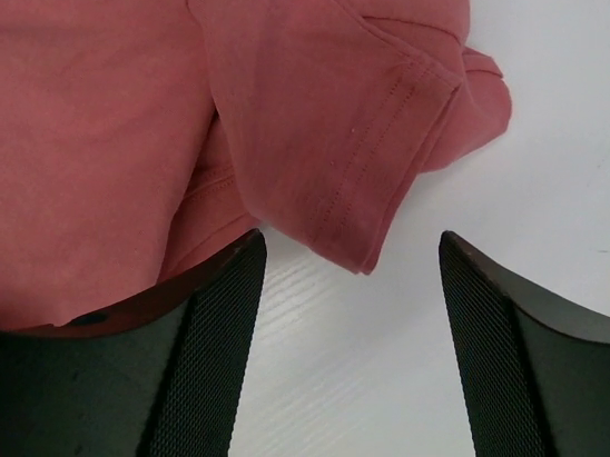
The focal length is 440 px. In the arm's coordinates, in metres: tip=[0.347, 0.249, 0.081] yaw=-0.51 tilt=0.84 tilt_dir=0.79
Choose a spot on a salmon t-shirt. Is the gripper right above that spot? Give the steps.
Salmon t-shirt: pixel (212, 79)
Where the gripper would land: (333, 230)
Offset right in the picture ≈ -0.045 m
Offset up in the picture ≈ 0.057 m
Picture right, in the arm's axes = (cos(yaw), sin(yaw)) = (cos(-0.51), sin(-0.51)) = (0.873, -0.488)
Picture up, in the arm's axes = (-sin(yaw), cos(yaw)) = (0.488, 0.873)
Move = offset right × picture right + offset up × picture up = -0.045 × (0.873, -0.488) + 0.057 × (0.488, 0.873) = (-0.011, 0.072) m
Target = tip + move = (0.347, 0.249) + (-0.011, 0.072) = (0.336, 0.321) m
Distance to move = √((-0.011)² + 0.072²) = 0.073 m
Lined up (within 0.02 m)? 0.073 ≥ 0.02, so no
